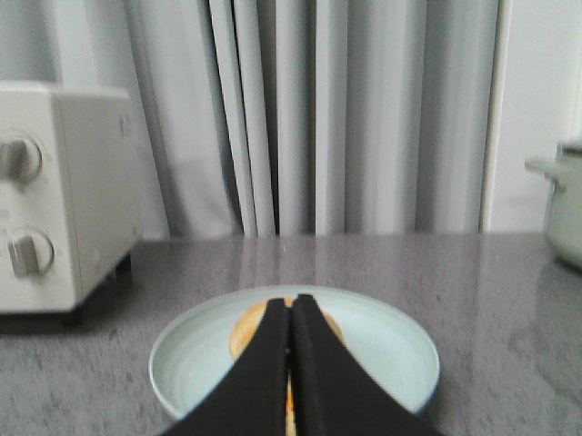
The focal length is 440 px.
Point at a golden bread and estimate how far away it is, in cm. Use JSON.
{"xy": [244, 331], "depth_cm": 31.8}
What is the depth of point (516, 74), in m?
0.66
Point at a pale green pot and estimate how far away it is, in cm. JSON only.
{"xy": [567, 208], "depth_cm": 51.4}
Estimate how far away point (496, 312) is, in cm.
42.8
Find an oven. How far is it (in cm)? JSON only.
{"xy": [81, 182], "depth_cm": 38.3}
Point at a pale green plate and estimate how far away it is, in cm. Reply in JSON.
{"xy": [382, 351], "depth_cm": 34.7}
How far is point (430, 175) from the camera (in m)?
0.71
